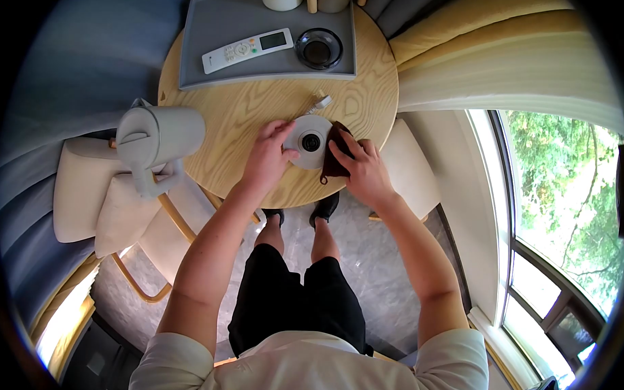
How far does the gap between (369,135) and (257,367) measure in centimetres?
50.1

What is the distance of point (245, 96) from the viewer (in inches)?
15.73

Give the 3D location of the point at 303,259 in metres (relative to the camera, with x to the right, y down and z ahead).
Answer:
(-0.060, 0.442, 1.383)

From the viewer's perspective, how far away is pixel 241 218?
0.350 metres

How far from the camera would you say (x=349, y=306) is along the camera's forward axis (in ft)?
2.006

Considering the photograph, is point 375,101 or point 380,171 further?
point 375,101

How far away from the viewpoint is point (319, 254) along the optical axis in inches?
36.81

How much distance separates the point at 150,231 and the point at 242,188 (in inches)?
32.96

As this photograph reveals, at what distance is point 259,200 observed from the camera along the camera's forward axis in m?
0.368

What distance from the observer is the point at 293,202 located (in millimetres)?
496

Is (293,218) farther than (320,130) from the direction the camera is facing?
Yes

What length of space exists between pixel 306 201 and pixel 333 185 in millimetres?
75

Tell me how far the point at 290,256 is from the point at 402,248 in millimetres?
1108

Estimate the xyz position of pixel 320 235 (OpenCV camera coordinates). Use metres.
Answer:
(0.042, 0.214, 1.091)

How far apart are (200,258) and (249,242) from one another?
43.67 inches

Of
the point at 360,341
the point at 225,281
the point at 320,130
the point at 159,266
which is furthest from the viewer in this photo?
the point at 159,266

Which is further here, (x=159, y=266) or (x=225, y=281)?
(x=159, y=266)

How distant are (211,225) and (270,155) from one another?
0.533 feet

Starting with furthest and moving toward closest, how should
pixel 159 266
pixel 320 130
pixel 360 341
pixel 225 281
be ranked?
pixel 159 266 > pixel 360 341 > pixel 320 130 > pixel 225 281

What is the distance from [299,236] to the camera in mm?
1344

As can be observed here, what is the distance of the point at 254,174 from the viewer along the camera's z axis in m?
0.352

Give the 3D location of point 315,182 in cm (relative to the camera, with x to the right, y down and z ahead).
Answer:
(0.8, -3.0, 48.6)

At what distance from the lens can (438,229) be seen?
4.989ft
